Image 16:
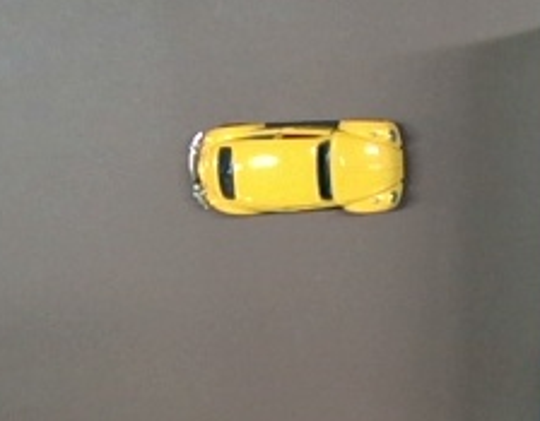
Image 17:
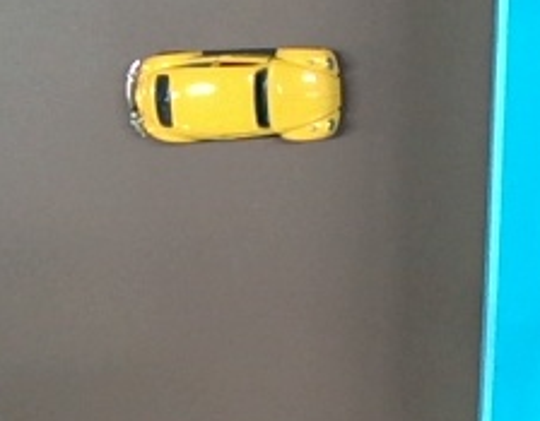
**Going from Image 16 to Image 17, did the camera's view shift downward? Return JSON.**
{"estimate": "yes"}

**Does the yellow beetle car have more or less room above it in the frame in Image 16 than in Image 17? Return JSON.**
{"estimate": "more"}

